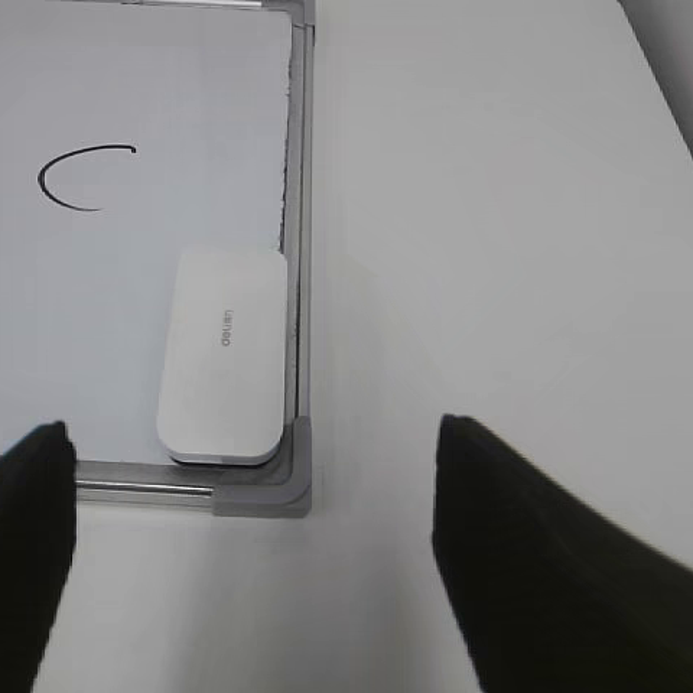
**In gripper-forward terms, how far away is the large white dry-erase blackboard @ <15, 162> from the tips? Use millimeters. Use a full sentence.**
Along the gripper's pointing direction, the large white dry-erase blackboard @ <15, 162> lies ahead of the fingertips by 385 mm.

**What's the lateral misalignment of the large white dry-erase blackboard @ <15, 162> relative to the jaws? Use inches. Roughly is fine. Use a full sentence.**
The horizontal offset in the image from the tool tip to the large white dry-erase blackboard @ <15, 162> is 6 in to the left.

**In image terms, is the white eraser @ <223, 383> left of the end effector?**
Yes

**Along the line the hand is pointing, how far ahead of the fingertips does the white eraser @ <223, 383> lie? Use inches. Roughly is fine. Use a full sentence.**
In the gripper's forward direction, the gap from the tips to the white eraser @ <223, 383> measures 8 in.

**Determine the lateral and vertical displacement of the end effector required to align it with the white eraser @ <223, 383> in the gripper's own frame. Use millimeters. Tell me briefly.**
Move 11 mm to the left and 97 mm down.

